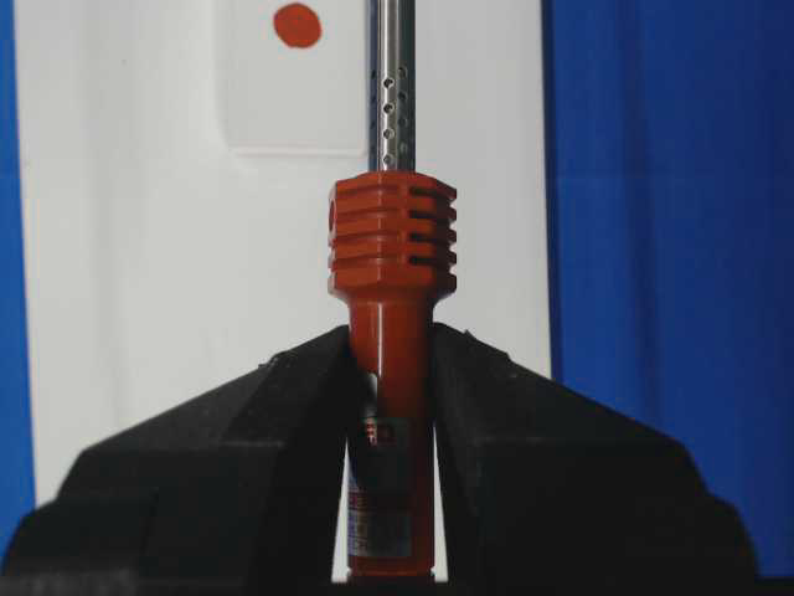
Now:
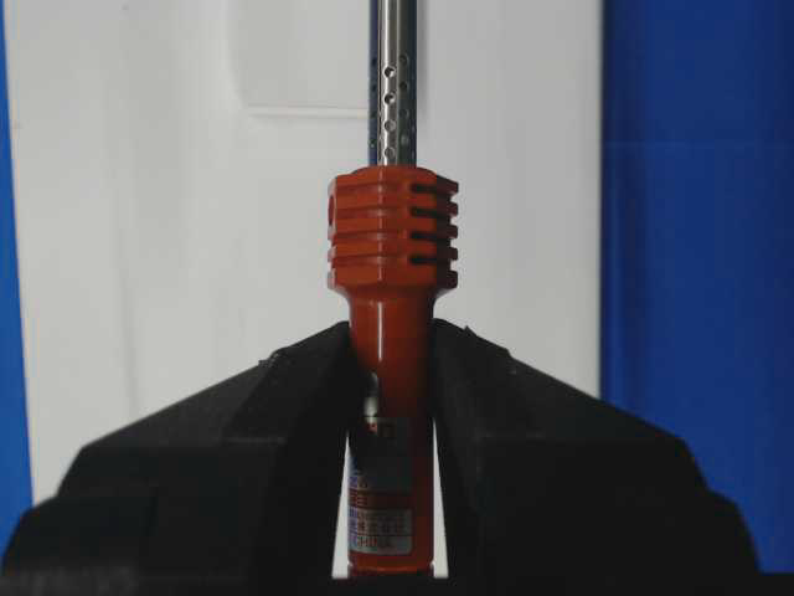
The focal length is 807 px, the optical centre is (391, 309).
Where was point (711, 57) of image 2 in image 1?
[643, 100]
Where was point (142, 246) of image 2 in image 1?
[137, 269]
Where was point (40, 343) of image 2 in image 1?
[44, 356]
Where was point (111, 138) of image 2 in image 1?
[110, 173]
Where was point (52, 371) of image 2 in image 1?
[55, 382]
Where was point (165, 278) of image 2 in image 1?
[158, 297]
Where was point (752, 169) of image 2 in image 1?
[683, 198]
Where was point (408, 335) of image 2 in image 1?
moved
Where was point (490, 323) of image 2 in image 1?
hidden
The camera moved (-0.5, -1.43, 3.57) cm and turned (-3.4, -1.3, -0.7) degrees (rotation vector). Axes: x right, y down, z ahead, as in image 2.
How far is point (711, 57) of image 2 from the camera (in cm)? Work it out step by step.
Same point in image 1: (643, 100)
Lens distortion: small
Corrected for the turn = (643, 100) rotated by (3.4, 1.3, 0.7) degrees = (671, 50)
Parallax in x = 671 - 711 = -40 px
Pixels from centre = 671 - 391 = 280 px
Depth = (focal length * move right - pixels from centre * move ahead) / parallax = (807 * (-0.5) - 280 * 3.57) / (-40) = (-403.5 - 999.6) / (-40) = -1403.1 / (-40) = 35.1 cm
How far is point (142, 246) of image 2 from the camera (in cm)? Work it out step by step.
Same point in image 1: (137, 269)
Lens distortion: small
Corrected for the turn = (137, 269) rotated by (3.4, 1.3, 0.7) degrees = (157, 218)
Parallax in y = 218 - 246 = -28 px
Pixels from centre = 218 - 309 = -91 px
Depth = (focal length * move down - pixels from centre * move ahead) / parallax = (807 * (-1.43) - (-91) * 3.57) / (-28) = (-1154.01 - (-324.87)) / (-28) = -829.14 / (-28) = 29.6 cm
